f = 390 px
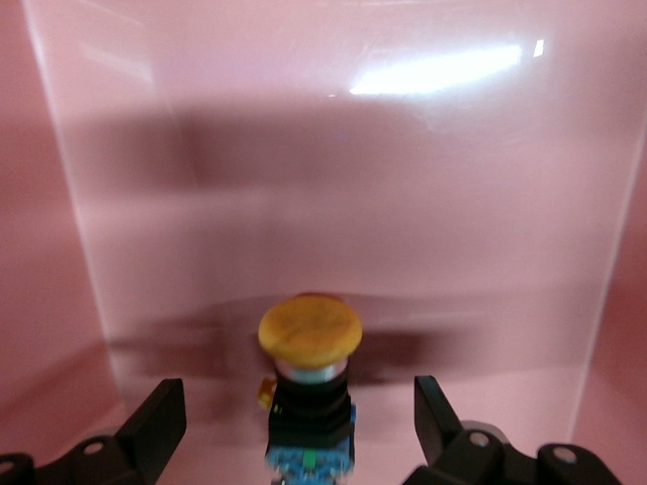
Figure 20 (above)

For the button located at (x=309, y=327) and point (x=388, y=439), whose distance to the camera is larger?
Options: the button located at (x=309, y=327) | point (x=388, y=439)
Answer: point (x=388, y=439)
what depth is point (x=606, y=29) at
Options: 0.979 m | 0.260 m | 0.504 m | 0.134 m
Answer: 0.134 m
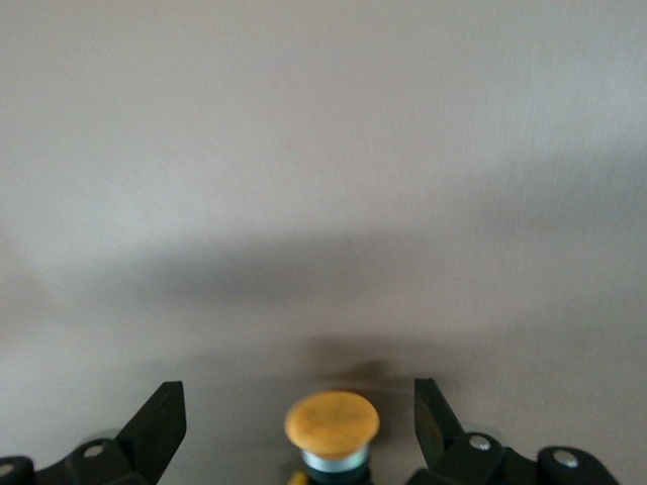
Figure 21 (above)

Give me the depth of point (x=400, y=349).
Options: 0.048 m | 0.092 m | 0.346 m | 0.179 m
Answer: 0.179 m
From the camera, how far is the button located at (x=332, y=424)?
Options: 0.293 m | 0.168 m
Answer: 0.168 m
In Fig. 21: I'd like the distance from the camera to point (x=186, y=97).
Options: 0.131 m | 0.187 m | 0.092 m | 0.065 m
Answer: 0.187 m
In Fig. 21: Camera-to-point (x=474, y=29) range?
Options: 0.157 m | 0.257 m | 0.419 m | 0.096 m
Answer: 0.157 m
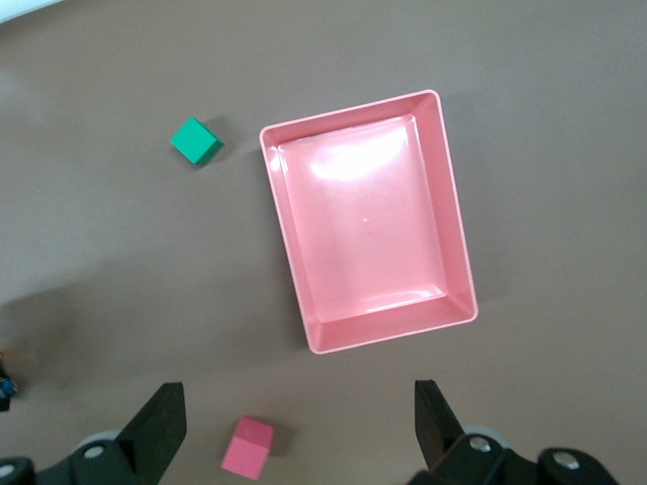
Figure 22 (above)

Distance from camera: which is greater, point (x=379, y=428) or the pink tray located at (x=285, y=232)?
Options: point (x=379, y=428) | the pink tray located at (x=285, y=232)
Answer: point (x=379, y=428)
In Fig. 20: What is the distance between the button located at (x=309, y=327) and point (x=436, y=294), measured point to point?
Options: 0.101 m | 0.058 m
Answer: 0.058 m
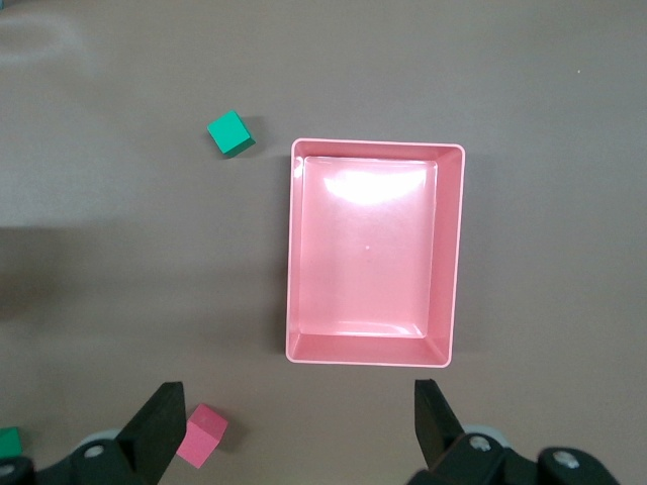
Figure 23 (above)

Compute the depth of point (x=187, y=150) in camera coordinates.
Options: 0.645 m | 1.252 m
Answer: 0.645 m
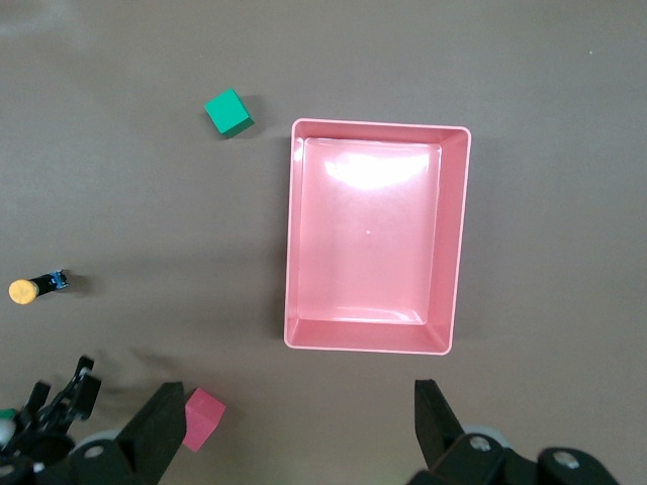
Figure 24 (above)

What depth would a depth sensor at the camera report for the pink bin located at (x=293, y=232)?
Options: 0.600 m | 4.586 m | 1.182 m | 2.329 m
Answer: 0.600 m
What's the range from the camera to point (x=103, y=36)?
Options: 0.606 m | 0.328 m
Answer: 0.606 m
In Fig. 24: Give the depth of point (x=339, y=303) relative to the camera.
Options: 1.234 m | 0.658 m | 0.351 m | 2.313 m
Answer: 0.658 m
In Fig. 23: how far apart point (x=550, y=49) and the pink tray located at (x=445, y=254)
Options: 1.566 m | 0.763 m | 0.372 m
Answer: 0.372 m
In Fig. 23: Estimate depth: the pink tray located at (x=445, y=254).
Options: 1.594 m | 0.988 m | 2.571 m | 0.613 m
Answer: 0.613 m
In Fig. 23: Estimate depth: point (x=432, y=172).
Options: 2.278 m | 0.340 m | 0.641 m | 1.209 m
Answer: 0.641 m
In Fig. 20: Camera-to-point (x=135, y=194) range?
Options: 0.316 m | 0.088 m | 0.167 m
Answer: 0.167 m
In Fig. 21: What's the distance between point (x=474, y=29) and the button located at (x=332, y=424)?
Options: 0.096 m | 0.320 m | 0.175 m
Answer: 0.175 m
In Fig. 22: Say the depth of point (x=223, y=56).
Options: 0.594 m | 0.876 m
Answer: 0.594 m
